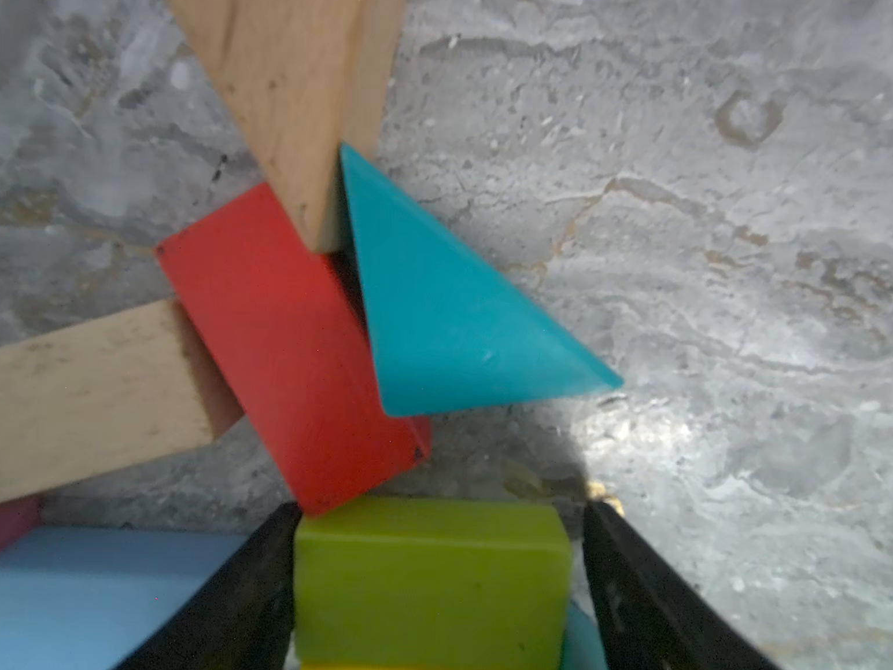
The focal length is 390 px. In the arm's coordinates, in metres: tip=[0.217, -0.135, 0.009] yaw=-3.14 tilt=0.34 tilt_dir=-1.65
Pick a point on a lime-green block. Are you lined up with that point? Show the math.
Lime-green block: pixel (432, 581)
Where the gripper would land: (446, 525)
Offset right in the picture ≈ -0.003 m
Offset up in the picture ≈ -0.002 m
Picture right, in the arm's axes = (cos(yaw), sin(yaw)) = (cos(-3.14), sin(-3.14)) = (-1.000, -0.002)
Picture up, in the arm's axes = (-sin(yaw), cos(yaw)) = (0.002, -1.000)
Move = offset right × picture right + offset up × picture up = -0.003 × (-1.000, -0.002) + (-0.002) × (0.002, -1.000) = (0.003, 0.002) m
Goal = tip + move = (0.217, -0.135) + (0.003, 0.002) = (0.220, -0.133) m
Distance to move = √(0.003² + 0.002²) = 0.004 m
Lined up (within 0.02 m)? 0.004 < 0.02, so yes
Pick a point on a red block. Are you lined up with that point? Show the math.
Red block: pixel (263, 294)
Where the gripper would land: (446, 525)
Offset right in the picture ≈ -0.036 m
Offset up in the picture ≈ 0.055 m
Picture right, in the arm's axes = (cos(yaw), sin(yaw)) = (cos(-3.14), sin(-3.14)) = (-1.000, -0.002)
Picture up, in the arm's axes = (-sin(yaw), cos(yaw)) = (0.002, -1.000)
Move = offset right × picture right + offset up × picture up = -0.036 × (-1.000, -0.002) + 0.055 × (0.002, -1.000) = (0.036, -0.055) m
Goal = tip + move = (0.217, -0.135) + (0.036, -0.055) = (0.253, -0.190) m
Distance to move = √(0.036² + (-0.055)²) = 0.066 m
Lined up (within 0.02 m)? 0.066 ≥ 0.02, so no
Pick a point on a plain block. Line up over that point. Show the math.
Plain block: pixel (101, 396)
Where the gripper would land: (446, 525)
Offset right in the picture ≈ -0.071 m
Offset up in the picture ≈ 0.035 m
Picture right, in the arm's axes = (cos(yaw), sin(yaw)) = (cos(-3.14), sin(-3.14)) = (-1.000, -0.002)
Picture up, in the arm's axes = (-sin(yaw), cos(yaw)) = (0.002, -1.000)
Move = offset right × picture right + offset up × picture up = -0.071 × (-1.000, -0.002) + 0.035 × (0.002, -1.000) = (0.071, -0.035) m
Goal = tip + move = (0.217, -0.135) + (0.071, -0.035) = (0.288, -0.170) m
Distance to move = √(0.071² + (-0.035)²) = 0.079 m
Already lined up (within 0.02 m)? 0.079 ≥ 0.02, so no
